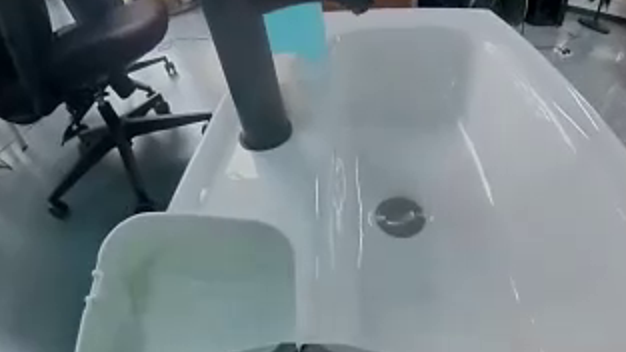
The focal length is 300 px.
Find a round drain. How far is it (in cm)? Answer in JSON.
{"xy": [397, 215], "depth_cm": 34.7}
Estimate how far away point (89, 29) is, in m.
0.786
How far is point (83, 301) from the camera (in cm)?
73.3
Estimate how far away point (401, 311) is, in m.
0.280
